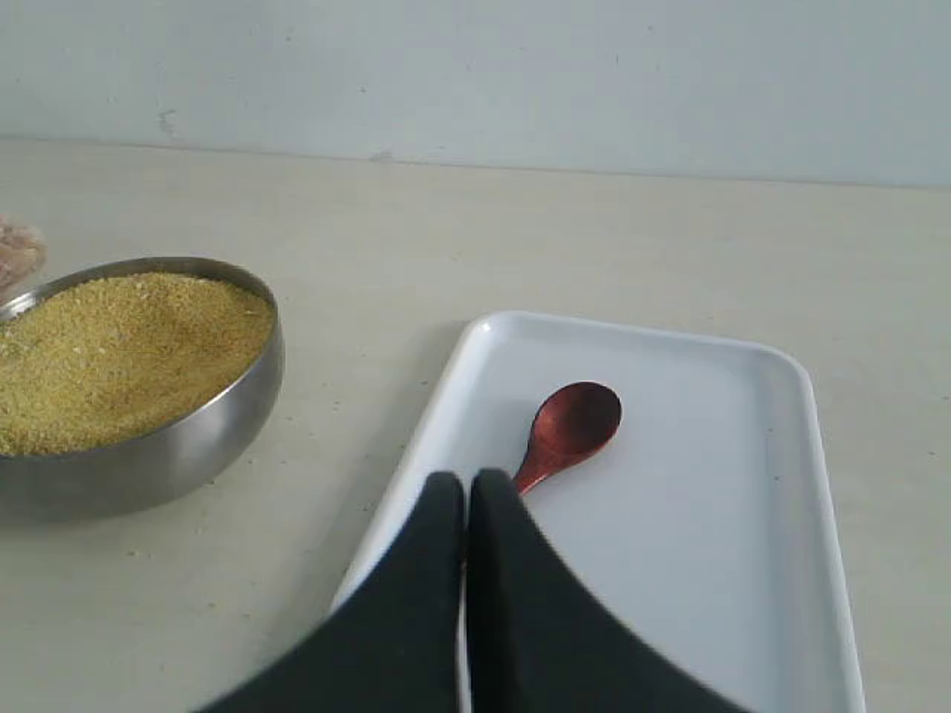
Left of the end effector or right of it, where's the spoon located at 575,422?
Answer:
right
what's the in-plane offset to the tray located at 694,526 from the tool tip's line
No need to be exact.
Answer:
right: 4 inches / down: 5 inches
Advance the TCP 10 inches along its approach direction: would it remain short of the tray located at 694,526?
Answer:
no
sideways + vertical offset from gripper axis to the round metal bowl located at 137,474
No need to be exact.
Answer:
left: 5 inches / down: 3 inches
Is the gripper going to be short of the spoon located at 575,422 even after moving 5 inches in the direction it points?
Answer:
yes
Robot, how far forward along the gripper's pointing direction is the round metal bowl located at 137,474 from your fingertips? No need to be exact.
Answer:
6 inches
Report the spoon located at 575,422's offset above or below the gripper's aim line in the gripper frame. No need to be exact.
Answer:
down: 4 inches
